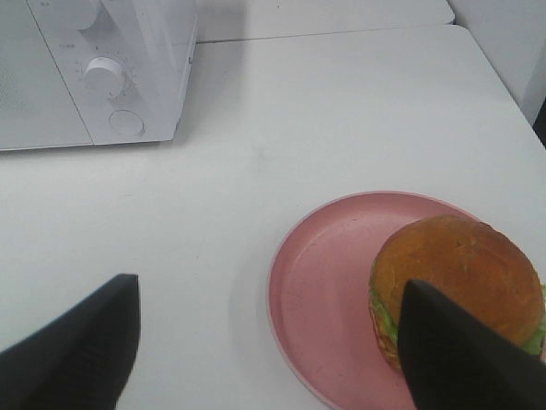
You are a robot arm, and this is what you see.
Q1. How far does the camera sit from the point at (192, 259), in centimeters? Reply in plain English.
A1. The camera is separated from the point at (192, 259) by 43.1 cm.

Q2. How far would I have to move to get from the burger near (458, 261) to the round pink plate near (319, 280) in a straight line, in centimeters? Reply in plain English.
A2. The Euclidean distance from the burger near (458, 261) to the round pink plate near (319, 280) measures 13.9 cm.

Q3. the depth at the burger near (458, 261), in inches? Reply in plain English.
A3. The camera sees the burger near (458, 261) at a depth of 11.4 in.

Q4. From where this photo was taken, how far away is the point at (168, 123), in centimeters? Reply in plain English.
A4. From where the picture was taken, the point at (168, 123) is about 51.0 cm away.

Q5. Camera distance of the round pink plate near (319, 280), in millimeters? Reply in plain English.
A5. The estimated depth of the round pink plate near (319, 280) from the camera is 403 mm.

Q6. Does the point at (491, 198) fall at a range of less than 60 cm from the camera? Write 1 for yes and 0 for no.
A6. 1

